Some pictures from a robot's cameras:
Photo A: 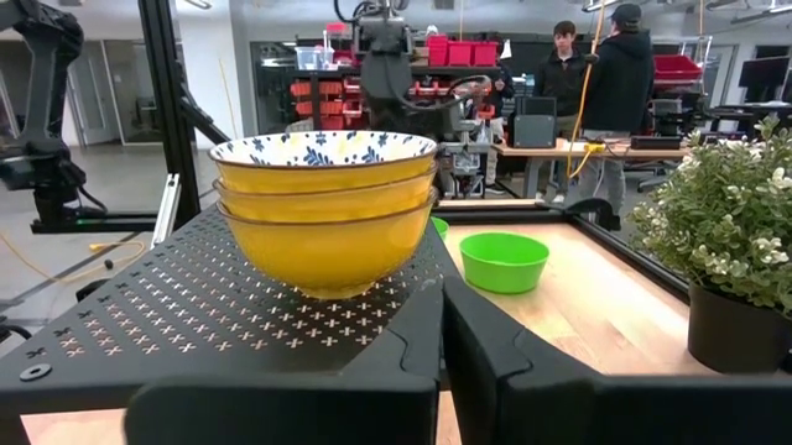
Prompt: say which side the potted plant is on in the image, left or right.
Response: right

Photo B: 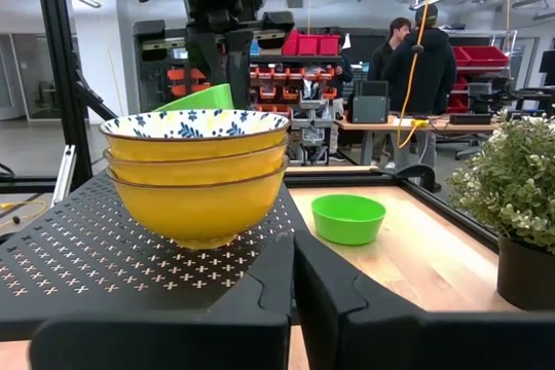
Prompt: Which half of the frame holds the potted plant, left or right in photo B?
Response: right

